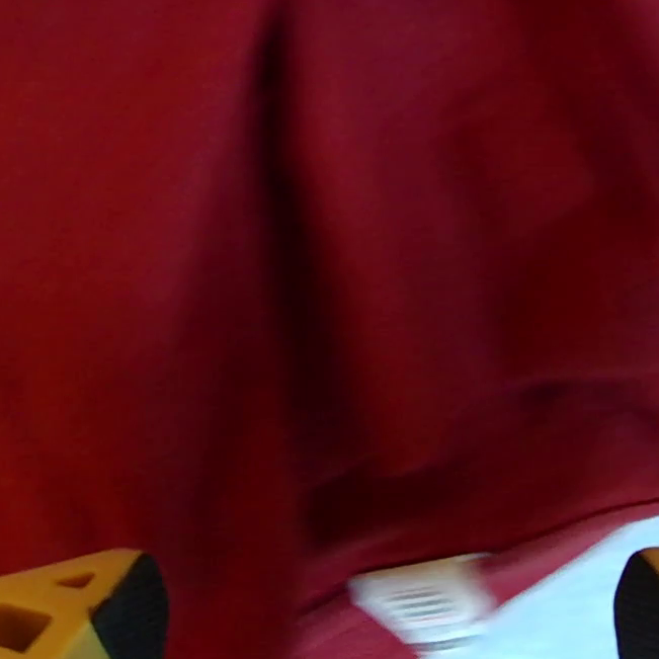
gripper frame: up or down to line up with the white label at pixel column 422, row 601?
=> down
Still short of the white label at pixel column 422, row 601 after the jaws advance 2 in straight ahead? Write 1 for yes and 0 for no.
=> 0
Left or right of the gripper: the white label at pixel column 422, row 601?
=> right
